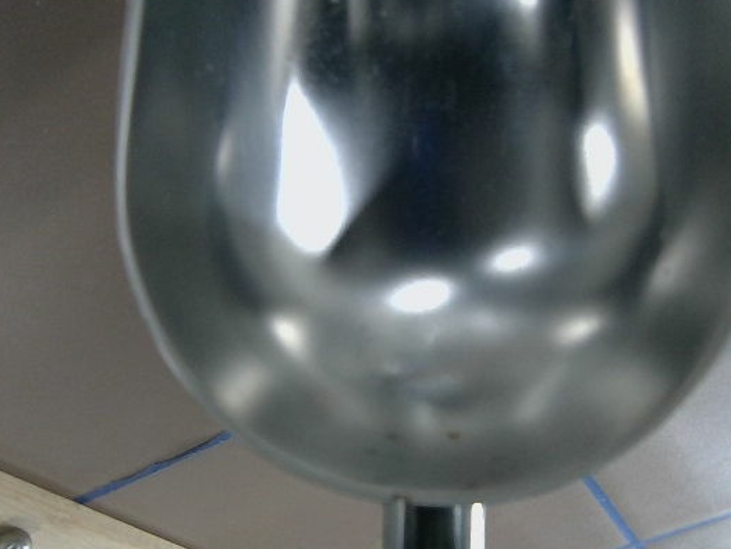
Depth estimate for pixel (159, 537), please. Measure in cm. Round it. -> Roughly 54 centimeters
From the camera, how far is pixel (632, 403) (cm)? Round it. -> Roughly 13 centimeters
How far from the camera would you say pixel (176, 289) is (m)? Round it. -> Roughly 0.12 meters
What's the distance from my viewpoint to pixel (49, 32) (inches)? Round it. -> Roughly 10 inches
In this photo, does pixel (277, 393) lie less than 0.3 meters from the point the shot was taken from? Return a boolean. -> True
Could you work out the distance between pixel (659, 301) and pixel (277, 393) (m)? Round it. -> Roughly 0.08 meters
